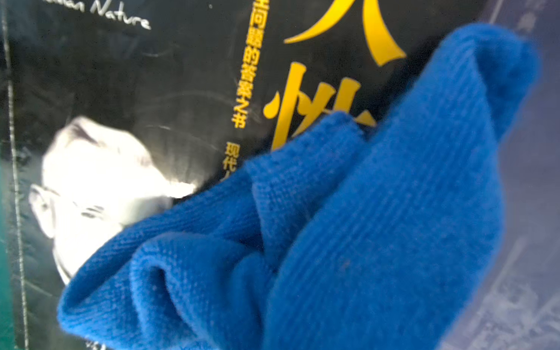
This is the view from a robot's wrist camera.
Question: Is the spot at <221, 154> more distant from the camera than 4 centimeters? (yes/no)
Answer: Yes

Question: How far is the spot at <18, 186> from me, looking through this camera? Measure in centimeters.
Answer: 10.1 centimeters

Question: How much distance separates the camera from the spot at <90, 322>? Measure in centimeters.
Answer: 7.7 centimeters

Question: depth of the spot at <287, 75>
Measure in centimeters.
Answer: 8.1 centimeters

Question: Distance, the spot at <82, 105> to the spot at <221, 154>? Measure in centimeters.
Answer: 5.5 centimeters

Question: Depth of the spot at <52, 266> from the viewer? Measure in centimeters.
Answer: 11.2 centimeters

